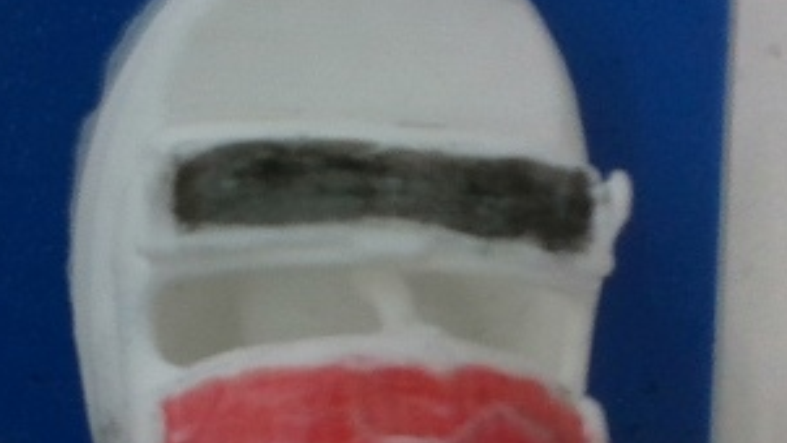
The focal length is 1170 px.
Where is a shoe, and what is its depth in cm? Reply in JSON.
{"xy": [347, 209], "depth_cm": 11.0}
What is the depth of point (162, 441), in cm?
10.8
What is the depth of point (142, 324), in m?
0.113
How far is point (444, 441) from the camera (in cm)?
10.5
